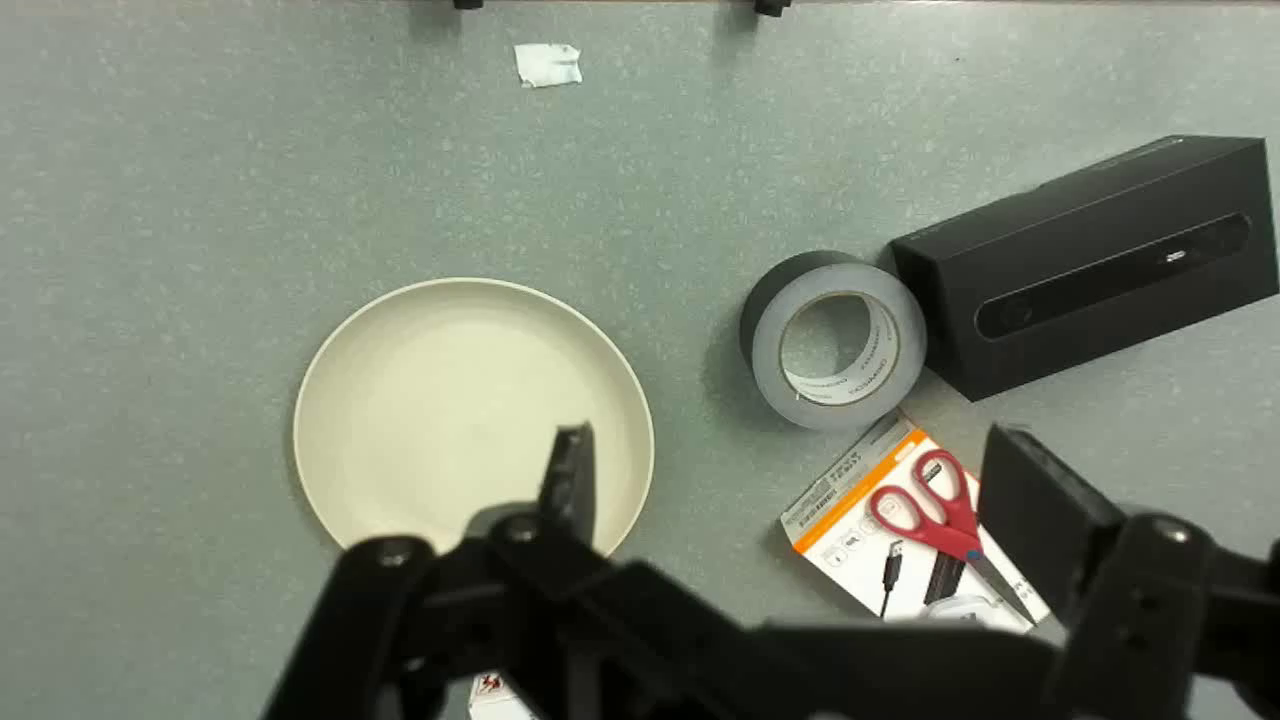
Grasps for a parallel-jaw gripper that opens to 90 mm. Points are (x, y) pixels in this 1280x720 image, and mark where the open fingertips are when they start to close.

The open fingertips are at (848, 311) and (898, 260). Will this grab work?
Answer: No

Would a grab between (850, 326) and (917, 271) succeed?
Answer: No

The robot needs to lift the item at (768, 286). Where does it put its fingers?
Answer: [[751, 265], [811, 320]]

